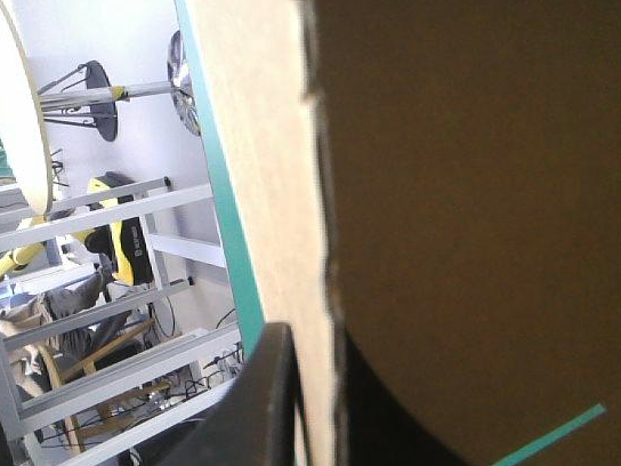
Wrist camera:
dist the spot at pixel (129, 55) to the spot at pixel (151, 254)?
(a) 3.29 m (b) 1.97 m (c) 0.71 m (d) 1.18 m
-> d
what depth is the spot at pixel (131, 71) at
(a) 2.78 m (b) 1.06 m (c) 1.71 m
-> a
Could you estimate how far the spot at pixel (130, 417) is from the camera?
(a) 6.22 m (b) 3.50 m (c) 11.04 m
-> b
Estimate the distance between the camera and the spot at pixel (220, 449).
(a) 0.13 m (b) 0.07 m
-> b
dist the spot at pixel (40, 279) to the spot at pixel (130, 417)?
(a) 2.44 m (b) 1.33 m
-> b
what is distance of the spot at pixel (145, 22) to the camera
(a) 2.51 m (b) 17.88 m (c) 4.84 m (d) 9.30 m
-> a
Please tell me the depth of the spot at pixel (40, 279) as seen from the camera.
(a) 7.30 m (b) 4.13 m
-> b
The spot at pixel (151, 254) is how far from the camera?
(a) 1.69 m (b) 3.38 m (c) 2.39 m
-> b
